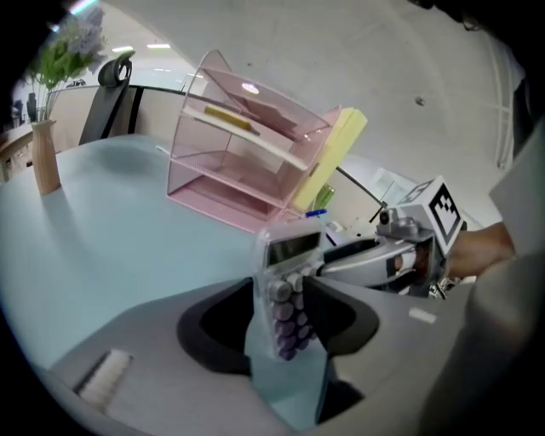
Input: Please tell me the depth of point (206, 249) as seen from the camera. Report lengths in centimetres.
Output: 18.2 cm
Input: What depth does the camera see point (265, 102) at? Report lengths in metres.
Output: 0.183 m
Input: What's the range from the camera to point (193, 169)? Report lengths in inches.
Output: 7.5 in
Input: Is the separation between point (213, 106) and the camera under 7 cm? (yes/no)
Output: No
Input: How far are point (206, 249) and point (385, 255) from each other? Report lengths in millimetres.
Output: 226 mm
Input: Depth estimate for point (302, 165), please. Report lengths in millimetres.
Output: 165 mm
